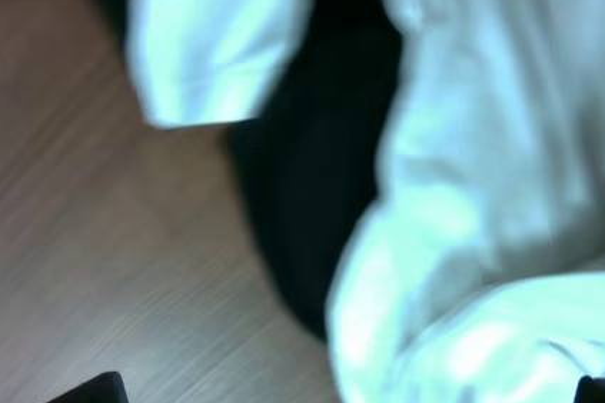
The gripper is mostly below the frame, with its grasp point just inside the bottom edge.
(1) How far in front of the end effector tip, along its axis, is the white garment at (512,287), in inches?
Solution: Approx. 3.7 in.
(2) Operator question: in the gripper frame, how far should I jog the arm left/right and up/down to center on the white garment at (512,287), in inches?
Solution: In the tool frame, pointing the fingers straight at the white garment at (512,287) calls for a shift of 2.5 in to the right and 1.3 in down.
